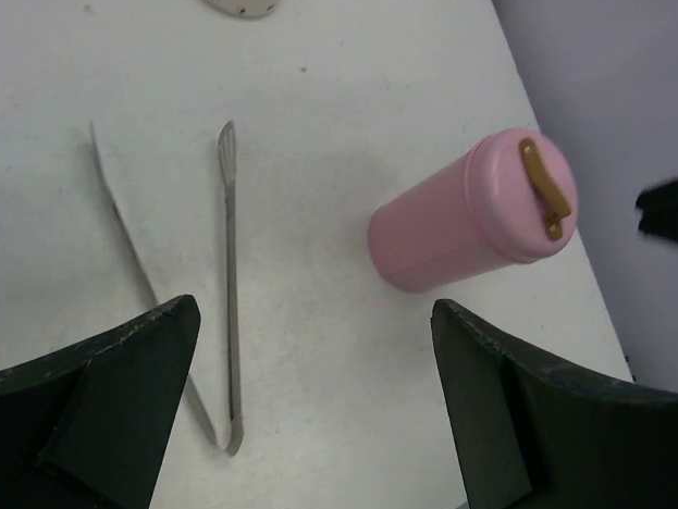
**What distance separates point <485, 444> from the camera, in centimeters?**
Approximately 9.9cm.

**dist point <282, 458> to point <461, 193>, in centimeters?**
Approximately 25.9cm.

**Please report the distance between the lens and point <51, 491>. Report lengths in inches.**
Approximately 2.9in.

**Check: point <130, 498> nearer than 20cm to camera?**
Yes.

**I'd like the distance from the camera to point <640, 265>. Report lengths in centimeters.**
Approximately 61.7cm.

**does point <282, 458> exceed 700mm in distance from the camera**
No.

